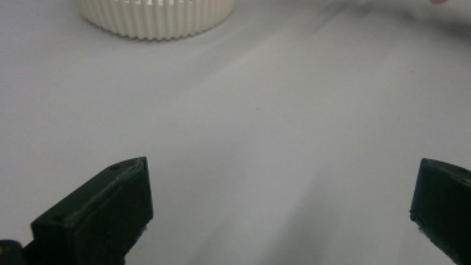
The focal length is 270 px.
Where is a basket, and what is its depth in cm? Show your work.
Pixel: (157, 15)
Endpoints: (88, 19), (223, 19)
Apparent size = 223 - 88 = 135 px
Physical size ≈ 11.0 cm
Distance = focal length × physical size / apparent size = 270 × 11.0 / 135 = 22.0 cm
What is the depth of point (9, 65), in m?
0.182
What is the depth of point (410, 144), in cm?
20.3
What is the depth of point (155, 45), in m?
0.223
